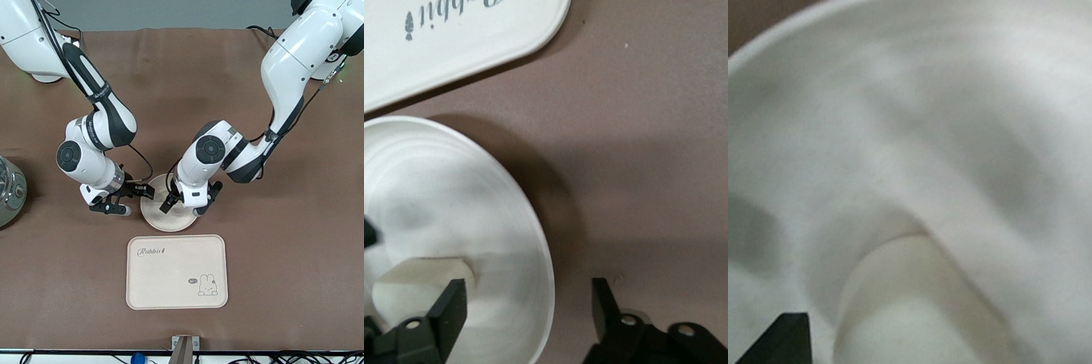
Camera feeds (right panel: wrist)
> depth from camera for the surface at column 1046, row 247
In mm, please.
191 millimeters
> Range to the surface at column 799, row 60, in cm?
15.7 centimeters
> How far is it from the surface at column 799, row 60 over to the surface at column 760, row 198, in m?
0.044 meters
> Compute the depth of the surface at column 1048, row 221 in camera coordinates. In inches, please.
7.3 inches
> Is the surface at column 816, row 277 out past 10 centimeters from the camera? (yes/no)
Yes
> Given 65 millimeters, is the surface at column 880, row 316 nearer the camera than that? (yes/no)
No
